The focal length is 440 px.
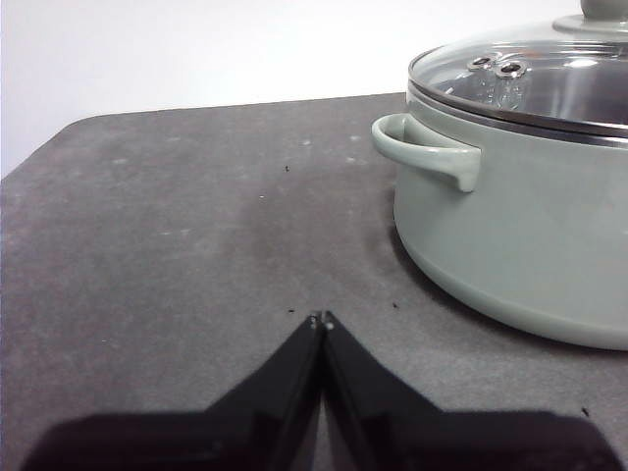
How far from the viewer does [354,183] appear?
0.469m

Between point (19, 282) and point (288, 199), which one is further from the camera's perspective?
point (288, 199)

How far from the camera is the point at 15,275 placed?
0.359m

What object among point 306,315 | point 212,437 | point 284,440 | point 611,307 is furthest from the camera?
point 306,315

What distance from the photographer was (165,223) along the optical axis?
1.377 feet

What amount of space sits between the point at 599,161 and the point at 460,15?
0.613m

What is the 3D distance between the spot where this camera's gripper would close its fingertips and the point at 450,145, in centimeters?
15.1

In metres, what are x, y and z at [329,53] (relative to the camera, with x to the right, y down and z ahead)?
(0.013, -0.298, 0.728)

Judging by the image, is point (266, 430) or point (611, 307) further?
point (611, 307)

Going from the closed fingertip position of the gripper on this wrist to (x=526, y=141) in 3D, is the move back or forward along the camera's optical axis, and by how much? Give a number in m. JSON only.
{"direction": "forward", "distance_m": 0.079}

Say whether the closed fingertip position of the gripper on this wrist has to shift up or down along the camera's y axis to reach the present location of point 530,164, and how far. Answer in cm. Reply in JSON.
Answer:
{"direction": "up", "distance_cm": 6.1}

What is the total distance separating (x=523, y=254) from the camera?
9.24 inches

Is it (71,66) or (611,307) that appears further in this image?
(71,66)

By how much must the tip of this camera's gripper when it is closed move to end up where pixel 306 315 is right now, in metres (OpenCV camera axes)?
(-0.010, 0.027, 0.169)

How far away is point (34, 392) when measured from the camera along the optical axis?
0.259 metres

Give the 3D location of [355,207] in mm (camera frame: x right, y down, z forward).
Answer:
(33, -28, 426)

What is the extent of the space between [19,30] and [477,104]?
0.724m

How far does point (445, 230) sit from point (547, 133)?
0.272 ft

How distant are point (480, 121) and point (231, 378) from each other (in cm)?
19.7

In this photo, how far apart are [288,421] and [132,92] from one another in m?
0.761

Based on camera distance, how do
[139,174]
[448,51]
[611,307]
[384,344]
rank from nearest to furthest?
[611,307]
[384,344]
[448,51]
[139,174]

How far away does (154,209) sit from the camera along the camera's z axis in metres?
0.444

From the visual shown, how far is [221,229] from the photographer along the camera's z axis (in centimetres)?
40.6

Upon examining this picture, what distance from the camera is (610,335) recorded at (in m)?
0.232

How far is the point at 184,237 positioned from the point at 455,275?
23.7 centimetres

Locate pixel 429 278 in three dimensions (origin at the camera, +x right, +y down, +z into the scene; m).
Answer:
(0.079, 0.031, 0.328)

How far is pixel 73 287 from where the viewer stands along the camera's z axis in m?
0.341
